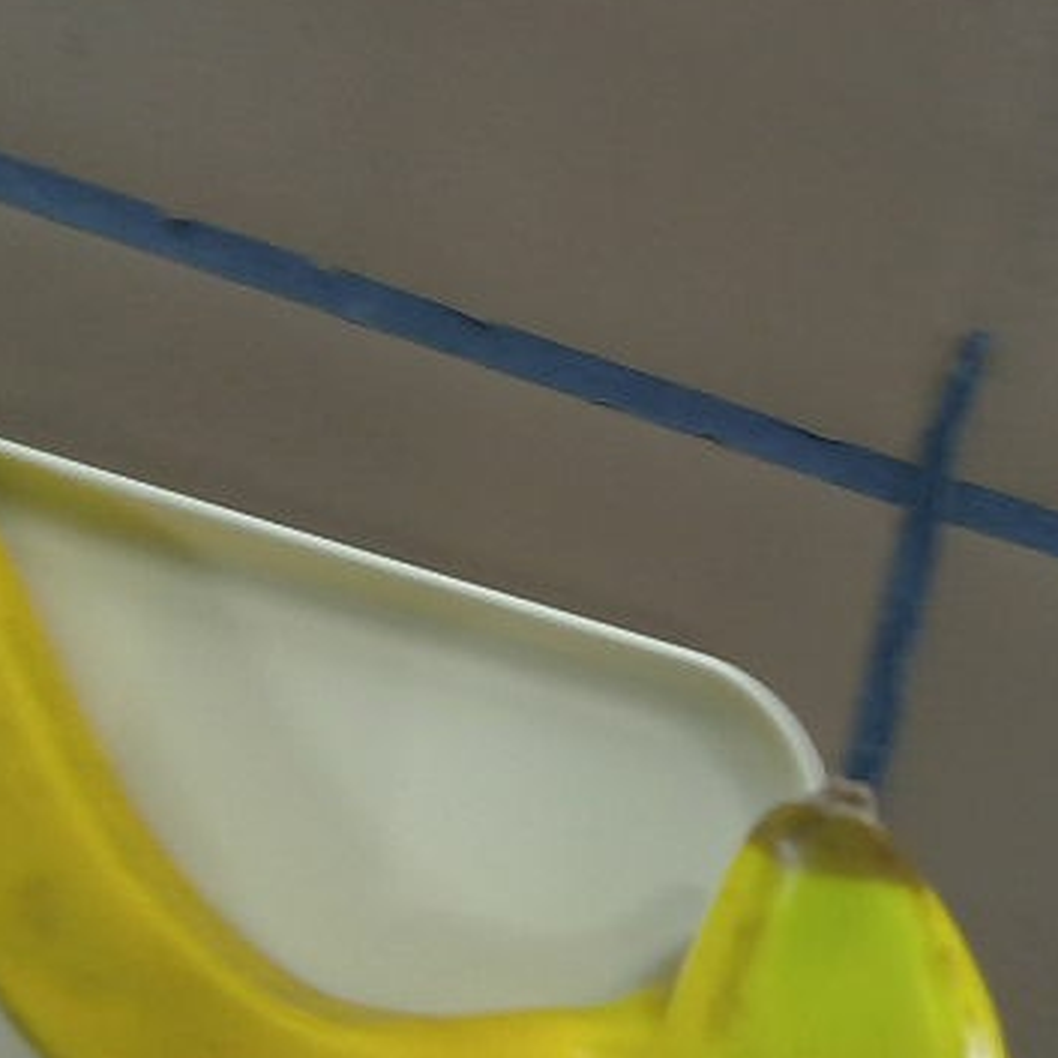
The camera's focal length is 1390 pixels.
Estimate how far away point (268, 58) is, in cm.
28.9
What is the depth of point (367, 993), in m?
0.267
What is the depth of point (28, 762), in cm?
24.4
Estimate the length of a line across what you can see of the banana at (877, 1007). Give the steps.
Physical span ≈ 3.9 cm
Opposite edges: (669, 1007), (993, 1007)
Span in pixels = 993 - 669 = 324 px
